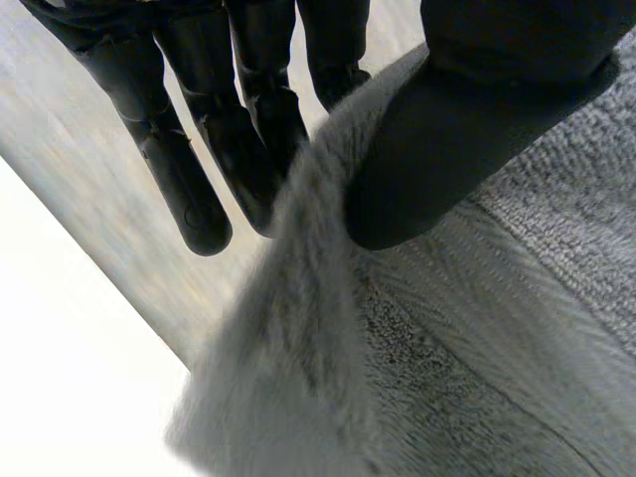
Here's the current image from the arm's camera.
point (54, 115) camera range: 64.9 centimetres
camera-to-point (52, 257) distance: 65.4 centimetres
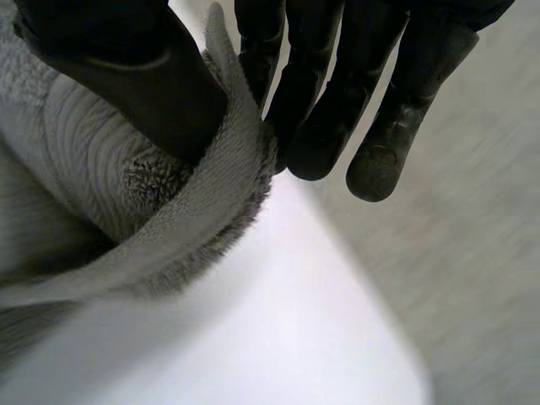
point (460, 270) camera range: 49.4 centimetres
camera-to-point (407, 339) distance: 54.9 centimetres
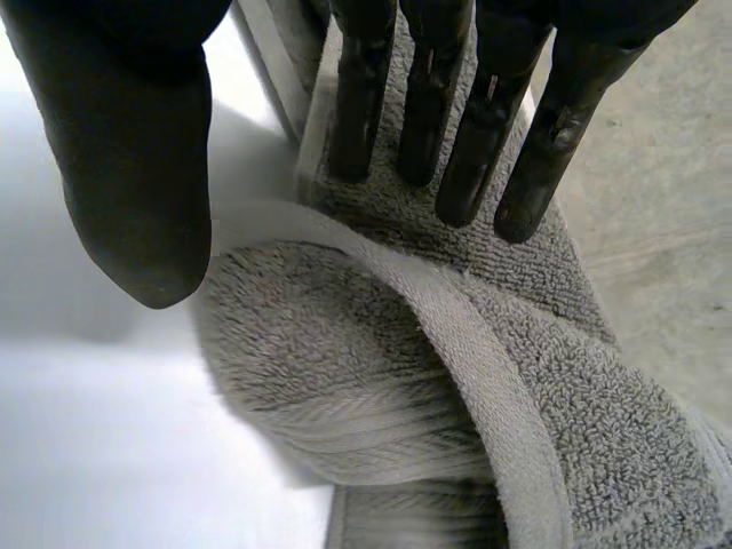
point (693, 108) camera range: 61.7 centimetres
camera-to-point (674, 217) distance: 60.2 centimetres
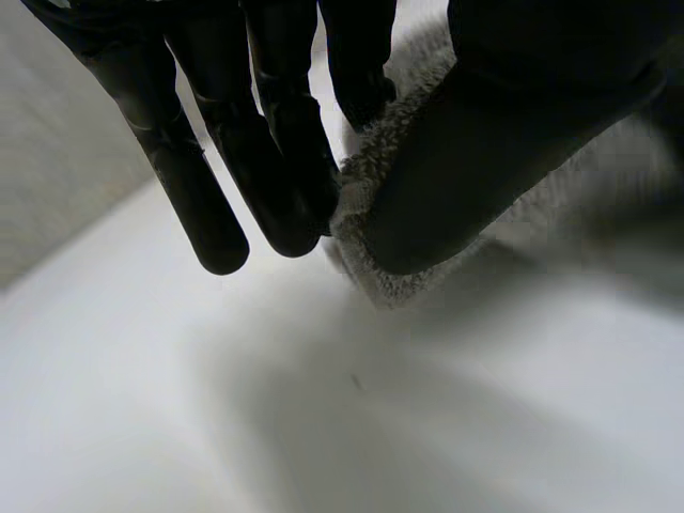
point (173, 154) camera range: 11.8 centimetres
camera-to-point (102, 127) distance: 53.6 centimetres
